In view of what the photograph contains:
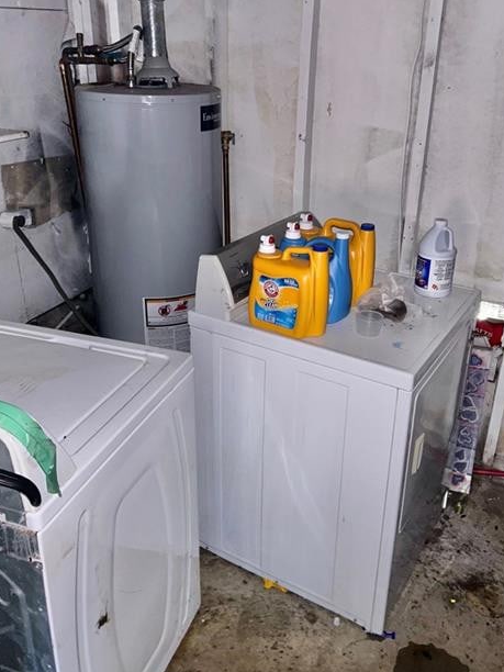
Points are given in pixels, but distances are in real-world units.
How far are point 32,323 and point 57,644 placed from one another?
1.18 m

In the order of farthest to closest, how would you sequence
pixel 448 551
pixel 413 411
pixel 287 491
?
pixel 448 551 → pixel 287 491 → pixel 413 411

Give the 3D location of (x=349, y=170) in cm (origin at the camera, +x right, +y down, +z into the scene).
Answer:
(36, -60, 227)

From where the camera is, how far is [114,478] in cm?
122

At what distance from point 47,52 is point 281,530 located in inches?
64.7

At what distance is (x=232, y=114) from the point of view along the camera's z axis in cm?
237

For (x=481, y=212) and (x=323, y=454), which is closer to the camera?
(x=323, y=454)

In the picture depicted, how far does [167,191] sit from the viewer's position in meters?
1.92

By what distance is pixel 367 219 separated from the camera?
2.32 metres

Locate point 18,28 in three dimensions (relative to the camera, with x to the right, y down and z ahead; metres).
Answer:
(-0.69, -0.91, 1.86)

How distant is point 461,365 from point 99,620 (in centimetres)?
127

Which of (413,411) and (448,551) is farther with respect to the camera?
(448,551)

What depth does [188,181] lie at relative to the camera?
6.36 ft

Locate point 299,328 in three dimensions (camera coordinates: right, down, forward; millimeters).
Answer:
(120, -19, 1600)

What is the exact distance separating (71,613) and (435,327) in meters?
1.11

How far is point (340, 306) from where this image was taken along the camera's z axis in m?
1.71

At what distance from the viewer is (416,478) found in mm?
1710

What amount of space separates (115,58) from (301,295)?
3.62 ft

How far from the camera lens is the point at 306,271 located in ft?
5.11

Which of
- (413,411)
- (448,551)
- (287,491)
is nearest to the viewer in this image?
(413,411)

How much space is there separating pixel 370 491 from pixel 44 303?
4.05ft

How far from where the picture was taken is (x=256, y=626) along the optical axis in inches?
72.6
